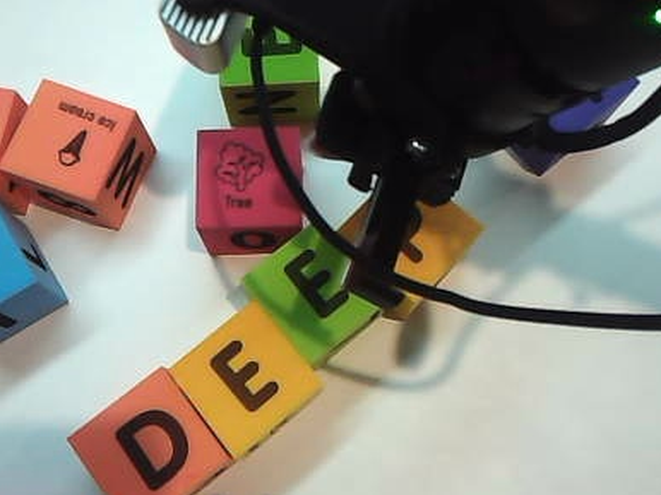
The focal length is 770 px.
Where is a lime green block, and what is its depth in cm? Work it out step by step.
Location: (297, 281)
Endpoints: (276, 251), (350, 336)
Size in pixels = √((350 - 276)² + (336 - 251)²) = 113 px
Actual size ≈ 5.2 cm
Distance = focal length × actual size / size in pixels = 770 × 5.2 / 113 = 35.4 cm
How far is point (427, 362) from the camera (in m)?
0.396
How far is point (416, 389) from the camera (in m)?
0.392
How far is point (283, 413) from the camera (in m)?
0.340
